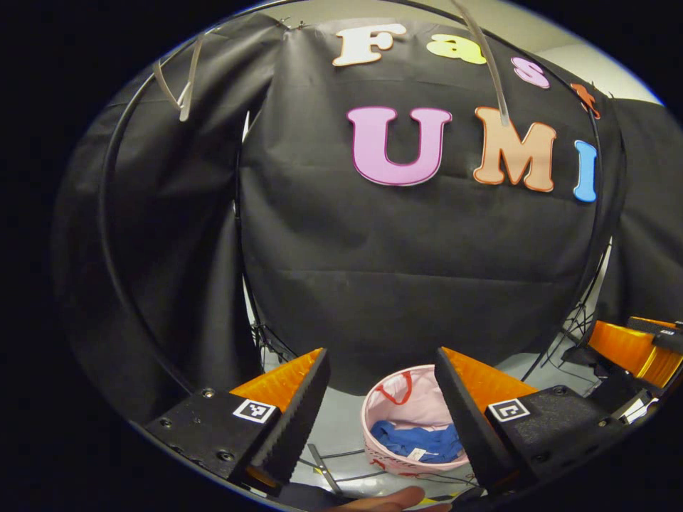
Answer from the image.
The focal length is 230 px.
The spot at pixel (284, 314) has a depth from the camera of 77.2 cm.
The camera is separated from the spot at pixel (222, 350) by 56.6 cm.
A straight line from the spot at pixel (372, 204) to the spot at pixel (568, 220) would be 67.8 cm long.
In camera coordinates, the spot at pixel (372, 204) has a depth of 61.7 cm.
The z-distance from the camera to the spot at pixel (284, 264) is 69.7 cm.
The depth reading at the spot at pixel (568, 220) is 46.0 cm.
